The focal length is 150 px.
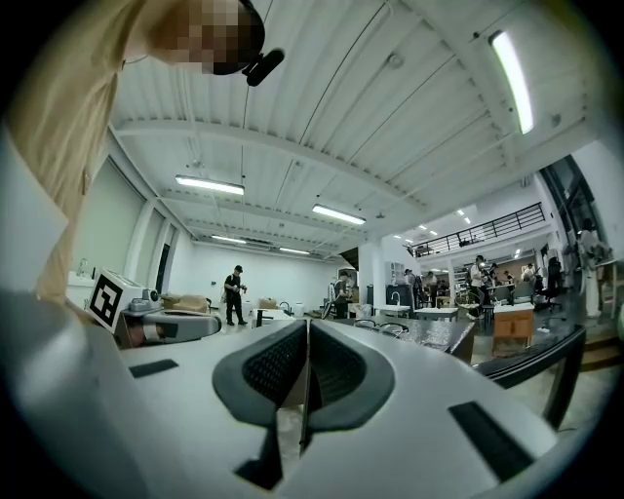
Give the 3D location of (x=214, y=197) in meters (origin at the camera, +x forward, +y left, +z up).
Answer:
(2.739, 2.111, 1.063)

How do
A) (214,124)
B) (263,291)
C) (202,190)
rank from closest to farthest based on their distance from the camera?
(214,124) → (202,190) → (263,291)

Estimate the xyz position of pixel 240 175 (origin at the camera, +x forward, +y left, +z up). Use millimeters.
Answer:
(2366, 1302, 1286)

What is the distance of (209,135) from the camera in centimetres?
131.6

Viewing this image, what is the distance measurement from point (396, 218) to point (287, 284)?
14.074 ft

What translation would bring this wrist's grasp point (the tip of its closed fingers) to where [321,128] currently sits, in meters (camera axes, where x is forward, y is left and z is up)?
(1.406, -0.118, 1.505)

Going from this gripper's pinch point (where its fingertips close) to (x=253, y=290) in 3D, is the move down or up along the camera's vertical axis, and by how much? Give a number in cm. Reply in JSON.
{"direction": "down", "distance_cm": 163.3}

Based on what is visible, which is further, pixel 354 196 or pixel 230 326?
pixel 230 326

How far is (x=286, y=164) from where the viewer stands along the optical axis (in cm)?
211.8

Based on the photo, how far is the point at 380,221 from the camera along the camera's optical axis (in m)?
3.714

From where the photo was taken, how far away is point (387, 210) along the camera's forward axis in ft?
10.314

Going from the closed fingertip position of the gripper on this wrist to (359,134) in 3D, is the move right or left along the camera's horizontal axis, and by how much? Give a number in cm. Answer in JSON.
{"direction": "right", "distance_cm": 60.0}

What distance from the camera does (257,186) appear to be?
268.2 centimetres

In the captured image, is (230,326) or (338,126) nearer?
(338,126)

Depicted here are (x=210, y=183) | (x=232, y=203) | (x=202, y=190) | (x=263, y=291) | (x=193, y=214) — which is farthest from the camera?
(x=263, y=291)

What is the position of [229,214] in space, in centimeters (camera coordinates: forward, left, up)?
(387.0, 237.8, 91.8)

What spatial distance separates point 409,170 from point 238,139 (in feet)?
8.221

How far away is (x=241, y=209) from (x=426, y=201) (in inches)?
165.35

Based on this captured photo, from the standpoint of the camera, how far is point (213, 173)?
2249 mm

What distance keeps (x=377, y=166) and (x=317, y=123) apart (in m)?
1.132

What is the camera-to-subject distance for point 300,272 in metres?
5.637

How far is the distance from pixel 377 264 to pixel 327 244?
2.046 meters

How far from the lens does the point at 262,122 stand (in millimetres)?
1422

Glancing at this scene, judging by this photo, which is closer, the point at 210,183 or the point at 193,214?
the point at 210,183

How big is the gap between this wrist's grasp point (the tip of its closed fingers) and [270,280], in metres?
5.677

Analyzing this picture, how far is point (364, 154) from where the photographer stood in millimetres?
1842

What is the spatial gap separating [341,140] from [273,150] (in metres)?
0.895
